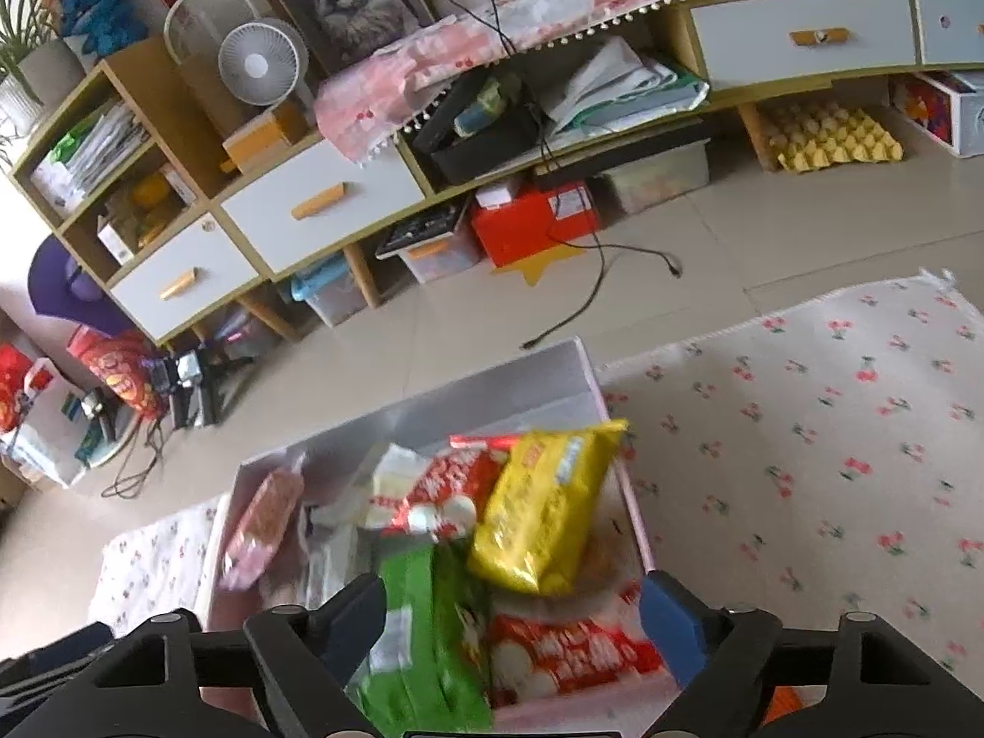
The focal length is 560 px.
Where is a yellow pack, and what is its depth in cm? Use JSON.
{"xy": [531, 534], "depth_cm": 23.6}
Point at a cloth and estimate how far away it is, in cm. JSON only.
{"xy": [856, 448], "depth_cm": 24.6}
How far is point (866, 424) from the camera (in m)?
0.251
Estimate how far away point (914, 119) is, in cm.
83.9
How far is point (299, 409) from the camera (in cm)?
104.2
